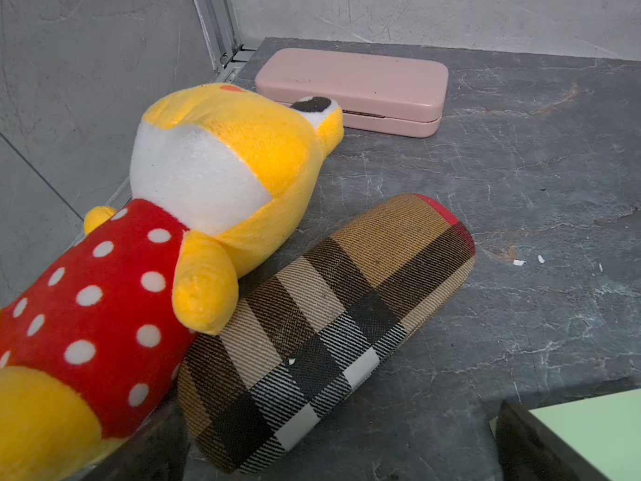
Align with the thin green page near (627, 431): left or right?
right

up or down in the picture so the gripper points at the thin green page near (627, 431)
down

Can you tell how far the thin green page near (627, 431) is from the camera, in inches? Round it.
5

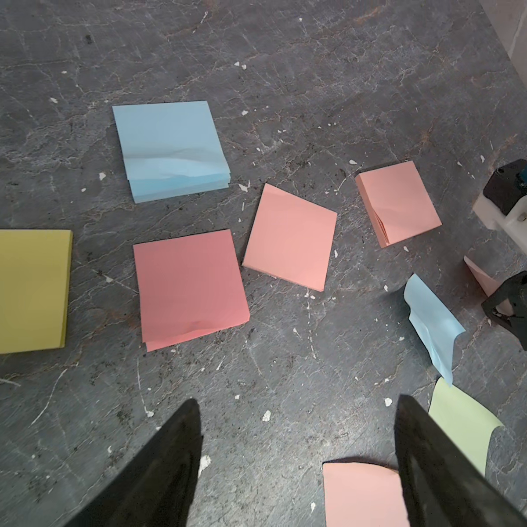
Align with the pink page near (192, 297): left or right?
left

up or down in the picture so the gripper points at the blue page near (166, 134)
up

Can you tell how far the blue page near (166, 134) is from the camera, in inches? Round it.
10

